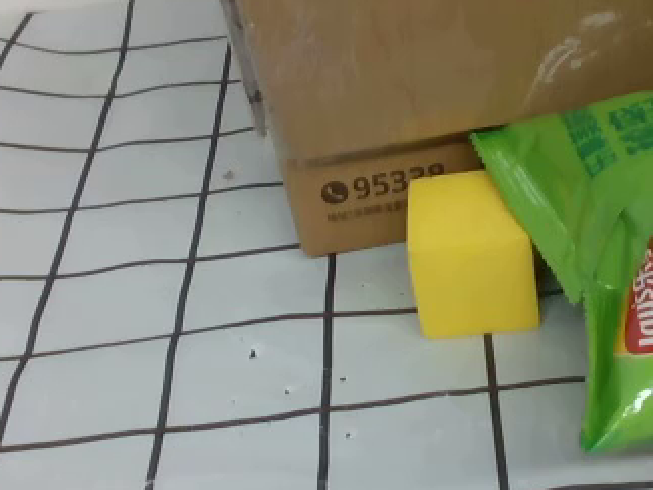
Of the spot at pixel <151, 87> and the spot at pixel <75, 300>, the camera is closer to the spot at pixel <75, 300>.
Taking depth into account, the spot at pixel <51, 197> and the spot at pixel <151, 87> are 0.080 metres apart.
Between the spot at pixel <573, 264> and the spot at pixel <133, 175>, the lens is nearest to the spot at pixel <573, 264>.
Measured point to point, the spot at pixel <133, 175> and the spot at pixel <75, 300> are 0.073 metres apart.
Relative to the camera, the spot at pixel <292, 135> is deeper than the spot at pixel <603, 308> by 0.077 metres.
